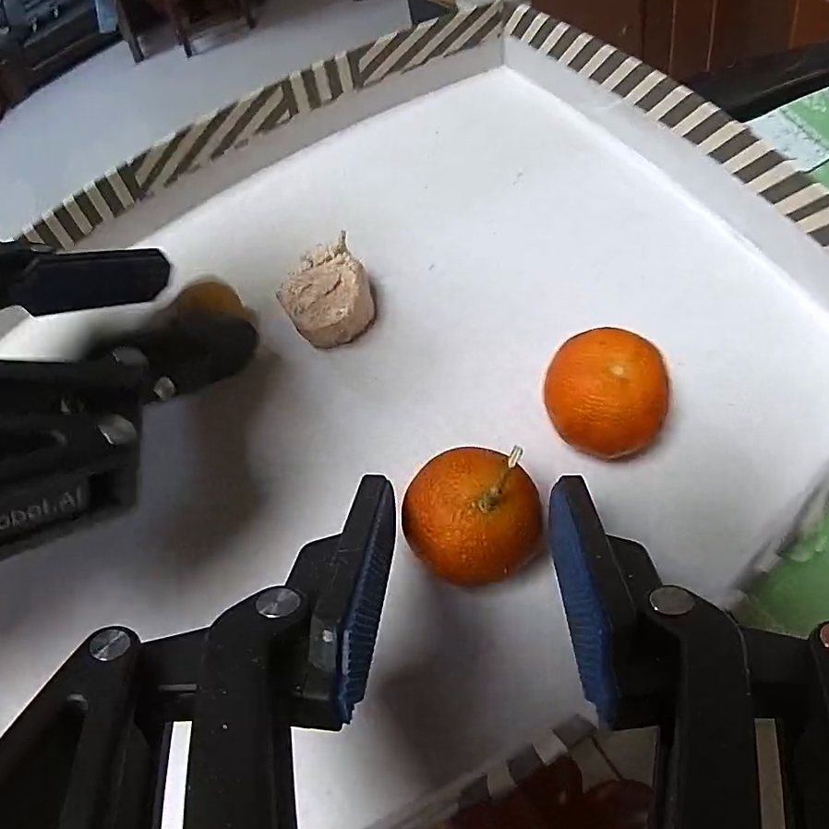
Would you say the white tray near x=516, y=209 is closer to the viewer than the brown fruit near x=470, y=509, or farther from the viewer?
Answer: farther
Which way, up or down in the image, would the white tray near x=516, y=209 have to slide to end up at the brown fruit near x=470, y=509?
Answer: down
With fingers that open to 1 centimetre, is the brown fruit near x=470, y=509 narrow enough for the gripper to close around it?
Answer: No.
